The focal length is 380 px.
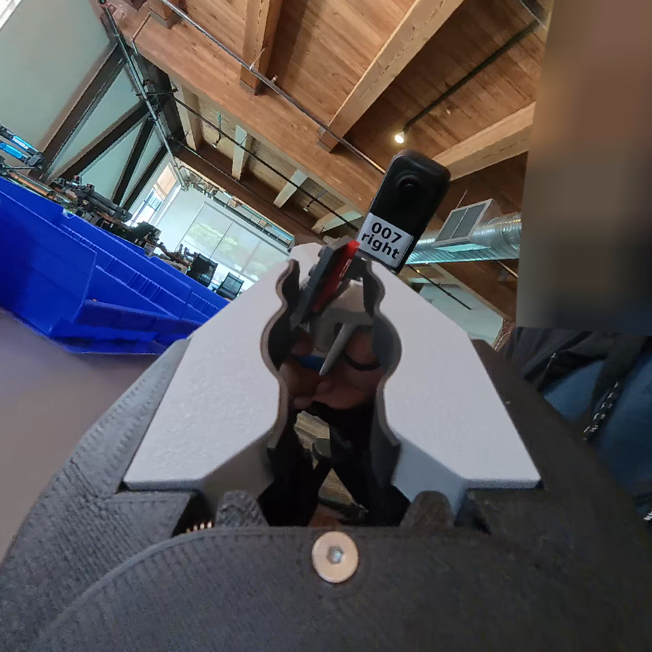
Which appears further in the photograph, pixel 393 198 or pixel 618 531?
pixel 393 198

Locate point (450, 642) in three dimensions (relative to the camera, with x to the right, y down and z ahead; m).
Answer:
(0.014, 0.036, 0.045)

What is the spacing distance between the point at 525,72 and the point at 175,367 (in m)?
3.664

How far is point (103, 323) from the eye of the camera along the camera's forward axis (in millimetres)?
442

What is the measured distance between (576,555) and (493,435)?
0.068ft

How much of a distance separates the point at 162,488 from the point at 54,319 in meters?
0.424

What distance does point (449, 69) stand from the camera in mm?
3099

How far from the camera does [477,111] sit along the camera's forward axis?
11.026 ft

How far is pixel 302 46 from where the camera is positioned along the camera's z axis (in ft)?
12.545

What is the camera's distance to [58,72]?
4179 millimetres

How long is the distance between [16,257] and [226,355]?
45.0 cm

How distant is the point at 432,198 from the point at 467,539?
0.800 ft

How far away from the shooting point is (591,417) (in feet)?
0.820

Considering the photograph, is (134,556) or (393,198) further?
(393,198)

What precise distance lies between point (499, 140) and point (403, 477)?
375.3 centimetres

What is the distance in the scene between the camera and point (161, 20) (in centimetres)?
430.0

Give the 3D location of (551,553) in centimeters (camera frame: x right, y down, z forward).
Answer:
(3.2, 3.2, 5.6)

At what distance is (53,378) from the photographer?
335 millimetres

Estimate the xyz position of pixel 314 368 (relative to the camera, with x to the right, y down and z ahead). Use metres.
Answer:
(-0.008, 0.028, 0.258)

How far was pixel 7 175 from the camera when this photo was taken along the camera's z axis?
216.7cm
